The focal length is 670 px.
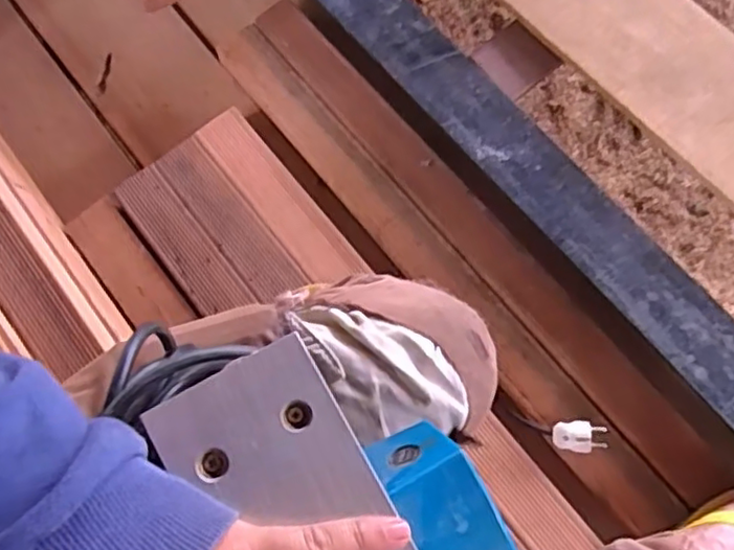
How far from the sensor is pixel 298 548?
262 millimetres

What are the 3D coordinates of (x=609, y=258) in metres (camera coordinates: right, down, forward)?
(0.301, -0.020, 0.839)

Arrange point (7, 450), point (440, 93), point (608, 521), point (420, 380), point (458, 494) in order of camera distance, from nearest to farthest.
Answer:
point (7, 450) → point (458, 494) → point (420, 380) → point (608, 521) → point (440, 93)

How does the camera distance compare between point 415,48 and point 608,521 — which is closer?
point 608,521

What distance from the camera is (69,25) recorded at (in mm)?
1043

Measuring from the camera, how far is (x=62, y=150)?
1.012 meters

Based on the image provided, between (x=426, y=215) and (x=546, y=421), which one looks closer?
(x=546, y=421)

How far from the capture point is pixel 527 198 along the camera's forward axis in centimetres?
85.9

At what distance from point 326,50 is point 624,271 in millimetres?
513

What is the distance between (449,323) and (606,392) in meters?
0.493

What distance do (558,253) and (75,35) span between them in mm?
801

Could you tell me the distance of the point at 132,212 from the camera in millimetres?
929

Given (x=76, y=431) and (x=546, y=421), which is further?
(x=546, y=421)

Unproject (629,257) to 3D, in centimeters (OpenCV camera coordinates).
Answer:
(32.5, -2.2, 83.9)

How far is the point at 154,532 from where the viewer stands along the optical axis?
0.798 feet

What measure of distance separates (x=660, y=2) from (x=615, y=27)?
8.2 centimetres

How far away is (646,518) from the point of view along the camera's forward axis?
0.809 meters

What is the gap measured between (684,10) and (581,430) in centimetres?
58.4

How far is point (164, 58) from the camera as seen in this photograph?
102.1cm

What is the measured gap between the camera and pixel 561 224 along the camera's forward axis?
84.9 cm

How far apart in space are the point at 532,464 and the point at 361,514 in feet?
1.944

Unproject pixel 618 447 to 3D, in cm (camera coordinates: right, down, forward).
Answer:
(30.6, 20.9, 83.1)

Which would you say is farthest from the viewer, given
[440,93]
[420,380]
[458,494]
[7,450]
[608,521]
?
[440,93]
